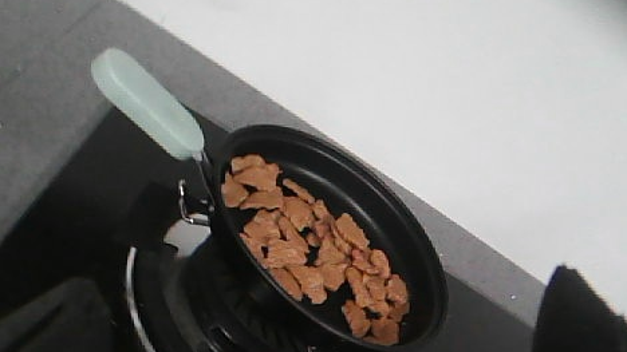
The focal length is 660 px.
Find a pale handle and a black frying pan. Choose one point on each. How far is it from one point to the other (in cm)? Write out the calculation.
Pale handle: at (122, 79), depth ≈ 29.4 cm
Black frying pan: at (316, 163), depth ≈ 43.9 cm
Gap across the image ≈ 8.7 cm
Depth gap = 43.9 - 29.4 = 14.5 cm
Distance = sqrt(gap across the image^2 + depth gap^2) = sqrt(8.7^2 + 14.5^2) = 16.9 cm
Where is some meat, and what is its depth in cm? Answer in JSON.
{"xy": [236, 193], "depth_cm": 37.4}
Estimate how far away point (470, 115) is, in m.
0.628
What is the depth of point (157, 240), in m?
0.370
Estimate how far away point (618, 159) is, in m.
0.645
